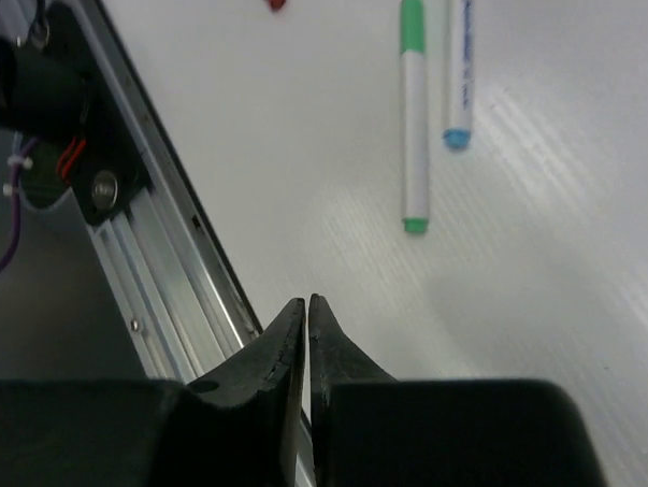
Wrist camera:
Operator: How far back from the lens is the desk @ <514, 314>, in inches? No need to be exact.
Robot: about 8 inches
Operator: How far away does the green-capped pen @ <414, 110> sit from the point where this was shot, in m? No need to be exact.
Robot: about 0.22 meters
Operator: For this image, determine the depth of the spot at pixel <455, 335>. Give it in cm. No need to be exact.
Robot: about 21 centimeters
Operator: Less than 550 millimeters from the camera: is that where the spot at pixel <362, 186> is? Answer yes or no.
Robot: yes
